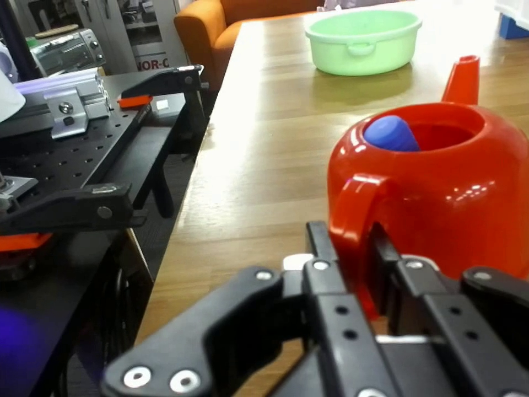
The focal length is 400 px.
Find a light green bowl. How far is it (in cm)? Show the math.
Location: (363, 40)
Edge pixels: (311, 45), (415, 39)
Size in the image = √((415 − 311)² + (45 − 39)²) = 104 px
Real size ≈ 13.4 cm
Depth = focal length × real size / size in the image = 400 × 13.4 / 104 = 51.5 cm
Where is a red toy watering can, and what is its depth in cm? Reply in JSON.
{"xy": [446, 194], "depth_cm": 16.5}
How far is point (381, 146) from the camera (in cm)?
19.4
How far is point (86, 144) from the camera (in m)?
0.395
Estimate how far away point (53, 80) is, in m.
0.439
